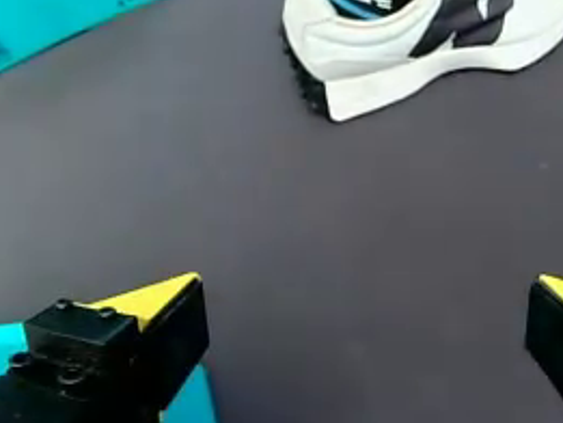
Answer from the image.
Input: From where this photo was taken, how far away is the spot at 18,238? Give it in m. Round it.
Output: 0.40 m.
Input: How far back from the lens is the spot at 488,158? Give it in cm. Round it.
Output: 31 cm.
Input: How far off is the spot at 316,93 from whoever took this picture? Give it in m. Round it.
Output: 0.35 m.
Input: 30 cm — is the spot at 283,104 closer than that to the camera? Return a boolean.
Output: False
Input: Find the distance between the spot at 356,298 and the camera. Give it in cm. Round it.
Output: 30 cm.
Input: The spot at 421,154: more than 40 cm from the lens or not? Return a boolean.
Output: False
